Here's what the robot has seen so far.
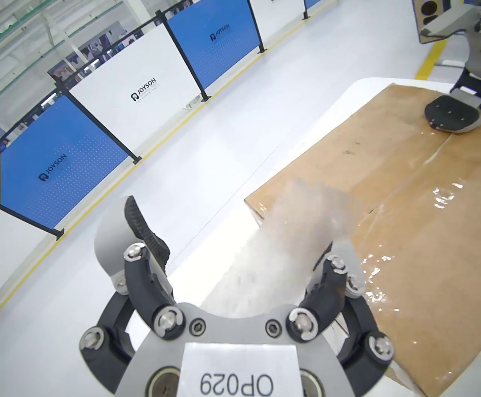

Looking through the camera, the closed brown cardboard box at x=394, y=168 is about 0.19 m away.
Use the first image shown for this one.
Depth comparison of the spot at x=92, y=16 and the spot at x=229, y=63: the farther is the spot at x=92, y=16.
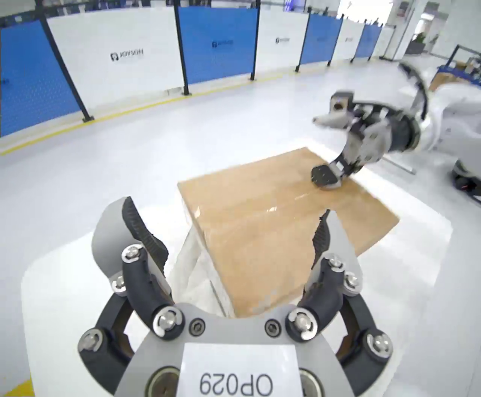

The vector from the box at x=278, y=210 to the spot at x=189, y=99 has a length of 2.91 m.
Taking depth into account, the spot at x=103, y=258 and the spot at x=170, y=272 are 0.34 m apart.
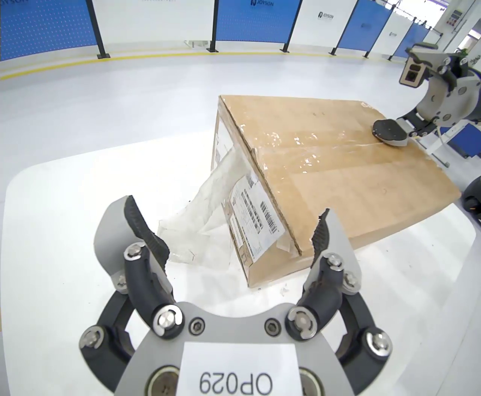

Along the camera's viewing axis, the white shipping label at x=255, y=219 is 0.21 m out.
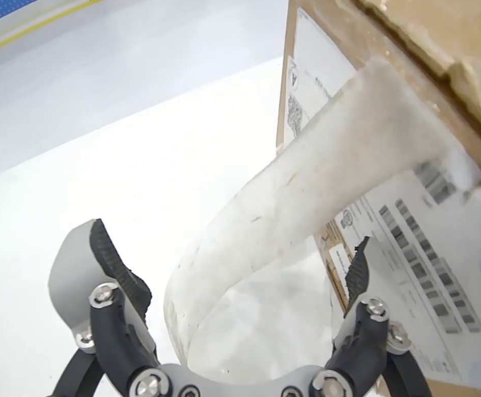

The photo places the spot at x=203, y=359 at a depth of 0.17 m.
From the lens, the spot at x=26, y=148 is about 1.27 m away.
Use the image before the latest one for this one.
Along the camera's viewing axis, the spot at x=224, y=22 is 2.29 m out.
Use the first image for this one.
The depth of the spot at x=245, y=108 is 2.10 m.
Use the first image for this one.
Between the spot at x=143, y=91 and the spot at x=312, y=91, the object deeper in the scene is the spot at x=143, y=91.
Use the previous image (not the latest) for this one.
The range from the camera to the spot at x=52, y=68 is 1.70 m.
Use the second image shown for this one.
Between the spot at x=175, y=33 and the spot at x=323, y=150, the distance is 2.73 m.
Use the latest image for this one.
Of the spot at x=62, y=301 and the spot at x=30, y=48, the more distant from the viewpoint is the spot at x=30, y=48.
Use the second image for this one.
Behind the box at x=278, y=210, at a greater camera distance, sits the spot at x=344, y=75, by 3.52 m.
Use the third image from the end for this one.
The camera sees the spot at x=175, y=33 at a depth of 2.21 m.
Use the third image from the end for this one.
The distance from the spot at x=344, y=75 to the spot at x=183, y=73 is 3.55 m.
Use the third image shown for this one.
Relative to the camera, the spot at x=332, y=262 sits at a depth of 0.08 m.
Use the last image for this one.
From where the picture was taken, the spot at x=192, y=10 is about 1.75 m away.
